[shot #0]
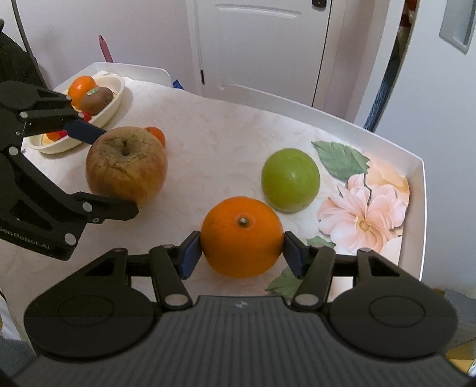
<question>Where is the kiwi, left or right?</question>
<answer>left</answer>
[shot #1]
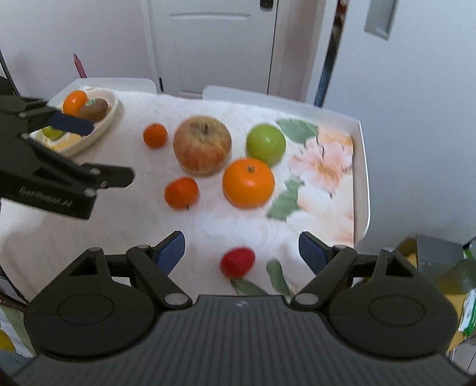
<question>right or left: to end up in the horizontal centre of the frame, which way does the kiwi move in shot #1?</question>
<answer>right</answer>
